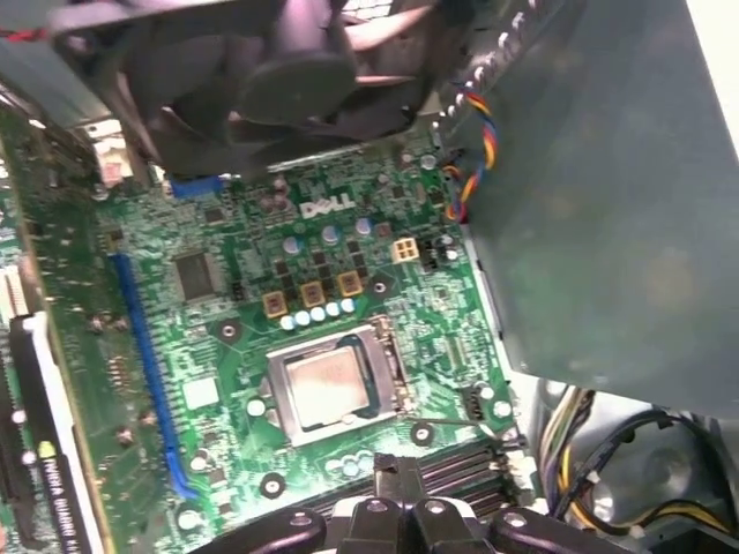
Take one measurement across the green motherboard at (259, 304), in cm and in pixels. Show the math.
True span ≈ 18.2 cm
Endpoints: (51, 338), (473, 270)
Span in pixels = sqrt((473 - 51)^2 + (338 - 270)^2) = 427 px
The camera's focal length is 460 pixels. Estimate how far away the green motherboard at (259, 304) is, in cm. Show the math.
Depth = focal length * true span / span in pixels = 460 * 18.2 / 427 = 19.6 cm
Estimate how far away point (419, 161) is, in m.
0.238
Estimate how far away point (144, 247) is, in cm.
21.2
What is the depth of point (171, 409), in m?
0.207
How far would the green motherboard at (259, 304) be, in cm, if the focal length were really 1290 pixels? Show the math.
Depth = focal length * true span / span in pixels = 1290 * 18.2 / 427 = 55.0 cm
